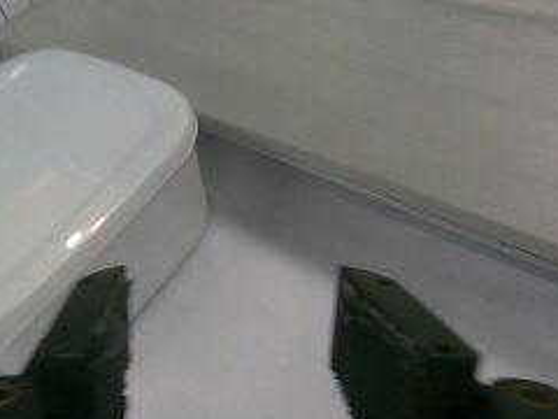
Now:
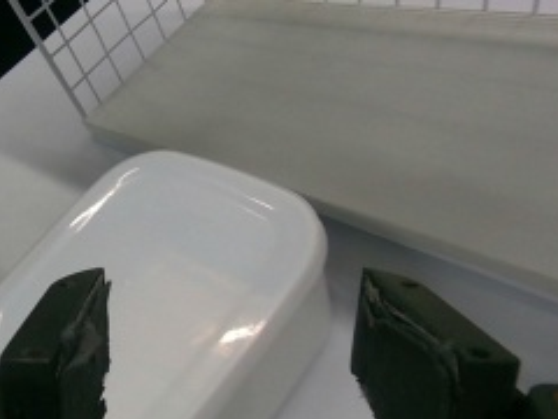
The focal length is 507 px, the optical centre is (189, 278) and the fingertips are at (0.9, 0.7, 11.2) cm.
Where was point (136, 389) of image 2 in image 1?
out of view
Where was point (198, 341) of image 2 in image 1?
[51, 225]
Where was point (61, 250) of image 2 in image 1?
out of view
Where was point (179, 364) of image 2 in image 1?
[37, 237]
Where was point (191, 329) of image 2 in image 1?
[44, 215]
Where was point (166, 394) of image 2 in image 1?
[21, 261]
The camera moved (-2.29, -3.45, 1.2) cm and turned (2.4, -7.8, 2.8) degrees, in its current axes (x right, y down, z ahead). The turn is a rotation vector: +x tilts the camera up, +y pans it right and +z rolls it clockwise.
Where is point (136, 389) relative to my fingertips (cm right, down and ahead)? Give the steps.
Same point in image 1: out of view, so can't triangulate
Depth ≈ 16.6 cm
Right of the camera = (x - centre x) × depth / focal length = (136 - 189) × 16.6 / 507 = -1.7 cm
Down from the camera = (y - centre y) × depth / focal length = (389 - 278) × 16.6 / 507 = 3.6 cm
Offset = (right, down, depth) - fingertips = (-1.7, 3.6, 16.6) - (0.9, 0.7, 11.2) = (-2.6, 2.9, 5.4) cm
Between the fingers? no
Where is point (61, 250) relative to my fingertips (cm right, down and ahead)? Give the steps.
Same point in image 1: out of view, so can't triangulate
Depth ≈ 21.5 cm
Right of the camera = (x - centre x) × depth / focal length = (61 - 189) × 21.5 / 507 = -5.4 cm
Down from the camera = (y - centre y) × depth / focal length = (250 - 278) × 21.5 / 507 = -1.2 cm
Offset = (right, down, depth) - fingertips = (-5.4, -1.2, 21.5) - (0.9, 0.7, 11.2) = (-6.3, -1.9, 10.3) cm
Between the fingers? no
